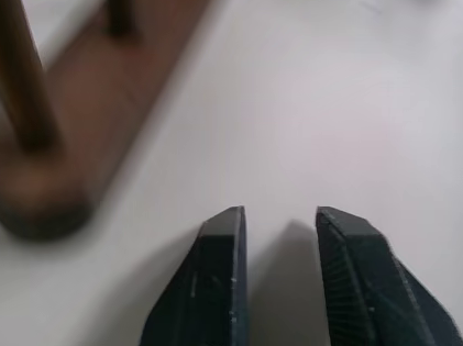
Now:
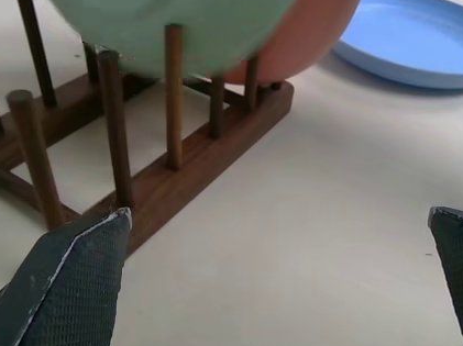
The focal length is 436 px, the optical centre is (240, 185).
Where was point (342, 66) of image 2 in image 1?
out of view
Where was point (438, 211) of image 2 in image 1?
on the gripper
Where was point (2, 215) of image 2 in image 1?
out of view
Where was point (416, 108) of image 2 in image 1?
out of view
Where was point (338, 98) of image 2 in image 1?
out of view
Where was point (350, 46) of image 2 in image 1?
out of view
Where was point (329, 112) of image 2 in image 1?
out of view
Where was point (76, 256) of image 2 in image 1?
on the gripper
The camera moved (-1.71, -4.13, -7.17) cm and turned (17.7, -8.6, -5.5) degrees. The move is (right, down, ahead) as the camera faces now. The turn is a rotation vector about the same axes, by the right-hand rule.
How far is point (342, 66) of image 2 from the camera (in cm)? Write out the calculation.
Match in image 1: out of view, so can't triangulate
Depth ≈ 38.3 cm
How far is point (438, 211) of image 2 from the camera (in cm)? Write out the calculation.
Match in image 1: it moves with the camera, so can't triangulate
Depth ≈ 9.9 cm
